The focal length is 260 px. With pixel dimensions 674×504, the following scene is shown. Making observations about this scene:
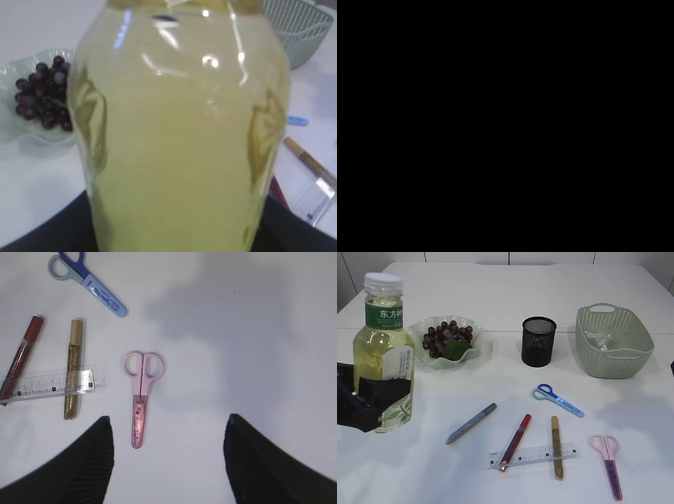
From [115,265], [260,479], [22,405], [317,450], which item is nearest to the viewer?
[260,479]

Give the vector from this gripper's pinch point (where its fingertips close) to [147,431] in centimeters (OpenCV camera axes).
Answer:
(-2.6, 5.7, 21.1)

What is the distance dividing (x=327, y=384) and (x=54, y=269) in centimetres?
36.5

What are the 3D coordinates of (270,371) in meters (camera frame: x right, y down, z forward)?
(0.119, 0.005, 0.307)

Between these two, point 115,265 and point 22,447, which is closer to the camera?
point 115,265

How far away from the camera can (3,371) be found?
0.360 metres

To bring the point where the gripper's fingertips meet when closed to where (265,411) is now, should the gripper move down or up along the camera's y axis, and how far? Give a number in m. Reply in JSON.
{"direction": "down", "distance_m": 0.026}

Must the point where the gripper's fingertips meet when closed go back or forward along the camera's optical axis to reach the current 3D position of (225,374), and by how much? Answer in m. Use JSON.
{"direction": "forward", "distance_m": 0.194}

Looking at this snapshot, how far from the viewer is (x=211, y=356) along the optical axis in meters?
0.317

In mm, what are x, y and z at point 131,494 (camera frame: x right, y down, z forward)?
(-50, 166, 340)

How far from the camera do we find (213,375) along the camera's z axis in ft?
1.040

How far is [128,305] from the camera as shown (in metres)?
0.330

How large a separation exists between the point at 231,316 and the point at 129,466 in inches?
9.08

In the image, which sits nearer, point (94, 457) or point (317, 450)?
point (94, 457)

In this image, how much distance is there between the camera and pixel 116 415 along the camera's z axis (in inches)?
13.31

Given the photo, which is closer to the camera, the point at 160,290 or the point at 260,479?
the point at 260,479

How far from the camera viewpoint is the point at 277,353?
305 millimetres

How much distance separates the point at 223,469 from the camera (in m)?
0.320

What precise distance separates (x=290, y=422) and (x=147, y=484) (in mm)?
193

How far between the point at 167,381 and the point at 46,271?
0.716 ft

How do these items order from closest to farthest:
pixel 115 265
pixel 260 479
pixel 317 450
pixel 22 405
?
pixel 260 479 → pixel 317 450 → pixel 115 265 → pixel 22 405

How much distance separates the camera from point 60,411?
0.350 meters

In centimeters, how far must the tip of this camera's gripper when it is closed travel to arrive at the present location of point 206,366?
20.4

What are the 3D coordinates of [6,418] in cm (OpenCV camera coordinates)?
(-22.8, 7.1, 36.3)

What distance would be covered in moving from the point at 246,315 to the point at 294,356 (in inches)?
2.90

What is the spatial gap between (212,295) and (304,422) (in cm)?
18.4

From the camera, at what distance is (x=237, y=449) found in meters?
0.100
